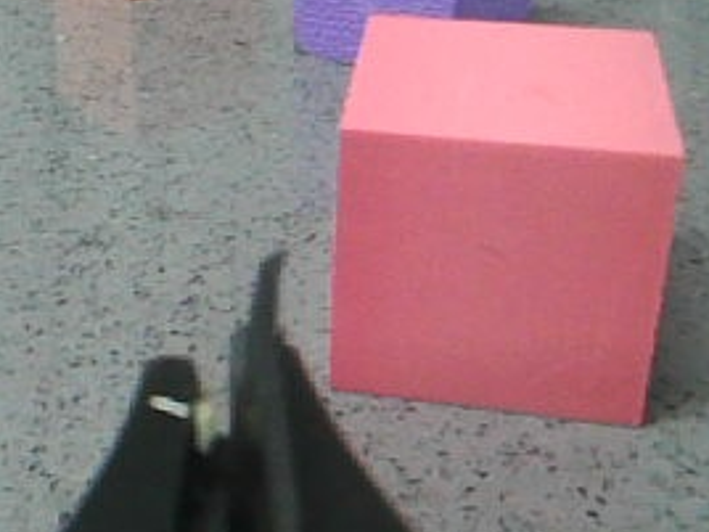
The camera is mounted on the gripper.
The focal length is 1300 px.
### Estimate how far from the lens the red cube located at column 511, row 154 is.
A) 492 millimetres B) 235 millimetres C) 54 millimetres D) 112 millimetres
B)

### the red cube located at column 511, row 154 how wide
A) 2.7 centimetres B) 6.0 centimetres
B)

